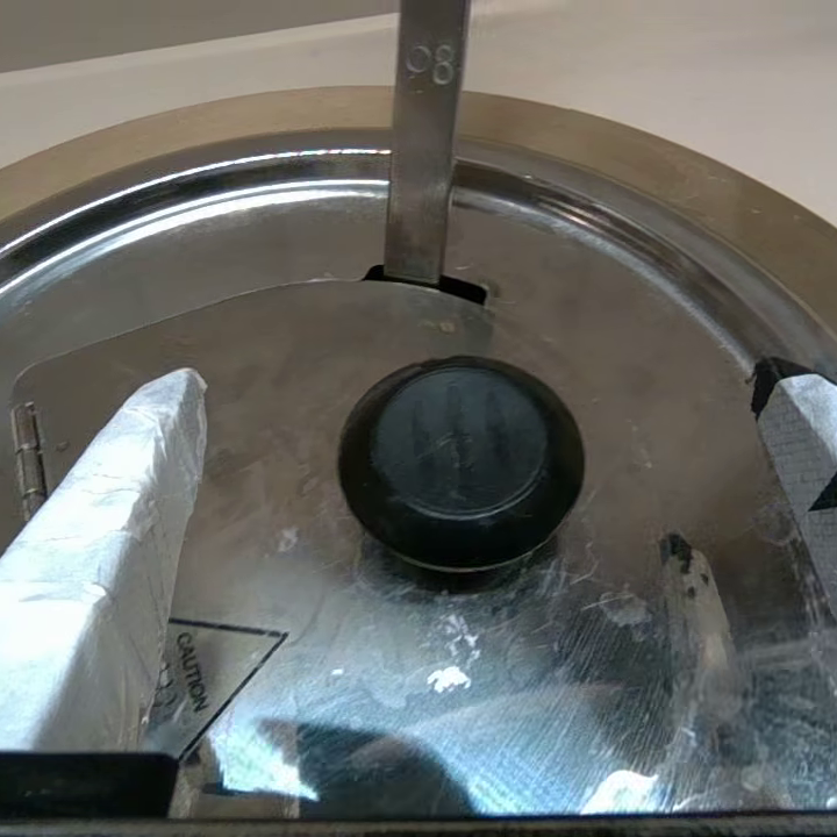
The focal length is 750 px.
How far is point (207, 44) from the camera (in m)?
0.244
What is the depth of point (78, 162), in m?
0.205
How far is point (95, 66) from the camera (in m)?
0.240
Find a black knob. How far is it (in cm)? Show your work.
Location: (459, 449)
Opposite edges: (443, 360), (478, 570)
Apparent size = √((478 - 443)² + (570 - 360)²) = 213 px
Physical size ≈ 3.8 cm
Distance = focal length × physical size / apparent size = 750 × 3.8 / 213 = 13.4 cm
